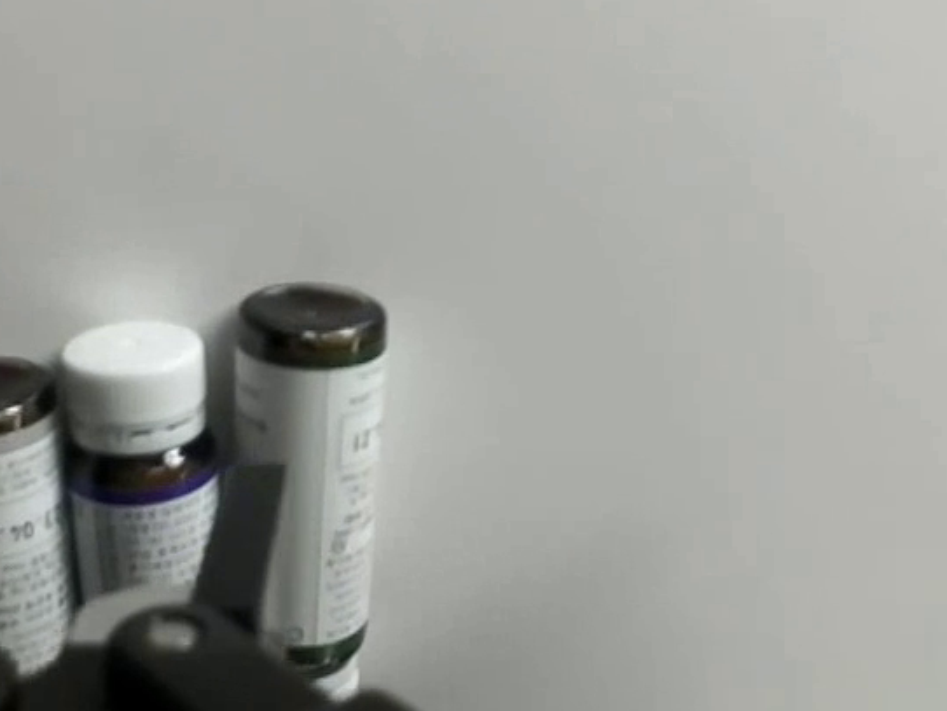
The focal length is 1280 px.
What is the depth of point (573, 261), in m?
0.22
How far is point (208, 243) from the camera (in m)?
0.20
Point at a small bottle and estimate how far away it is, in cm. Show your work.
Location: (133, 364)
Edge pixels: (126, 324), (154, 585)
Size in pixels = sqrt((154 - 126)^2 + (585 - 324)^2) = 262 px
Physical size: about 4.1 cm
Distance = focal length * physical size / size in pixels = 1280 * 4.1 / 262 = 20.0 cm
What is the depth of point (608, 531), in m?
0.24
